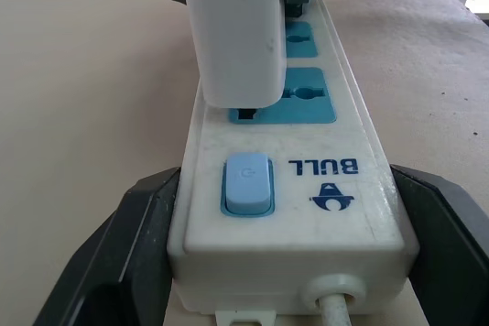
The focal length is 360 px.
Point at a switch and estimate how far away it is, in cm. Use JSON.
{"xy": [249, 197], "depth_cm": 8.5}
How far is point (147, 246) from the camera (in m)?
0.07
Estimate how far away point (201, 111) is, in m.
0.12
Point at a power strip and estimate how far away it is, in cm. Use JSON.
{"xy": [336, 234], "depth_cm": 8.0}
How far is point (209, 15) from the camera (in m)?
0.08
